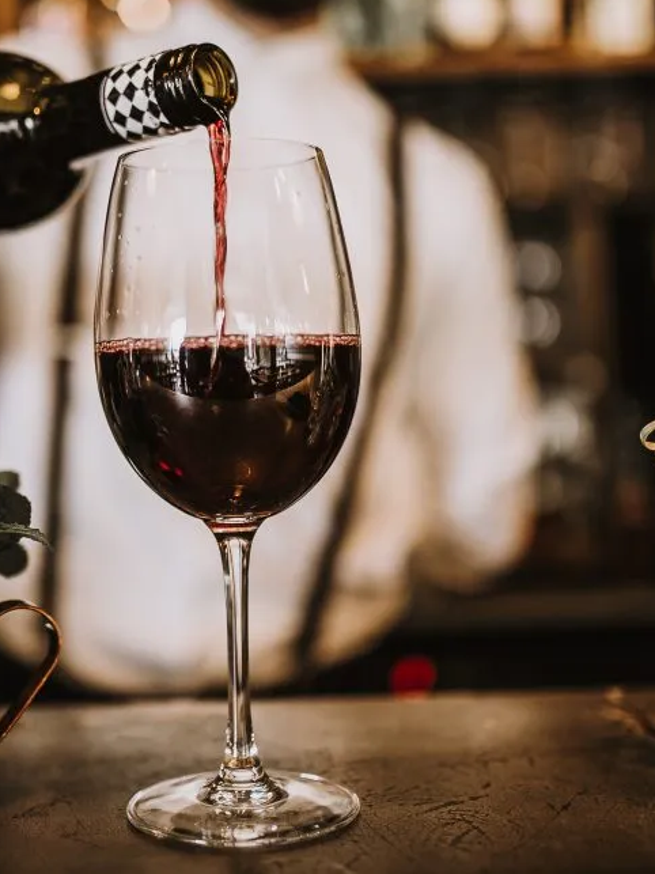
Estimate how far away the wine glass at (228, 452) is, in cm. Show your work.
Opposite edges: (228, 142), (224, 851)
True size ≈ 36.6 cm
Apparent size = sqrt((228 - 224)^2 + (851 - 142)^2) = 709 px
Focal length ≈ 1400 px
Depth = focal length * true size / apparent size = 1400 * 36.6 / 709 = 72.3 cm
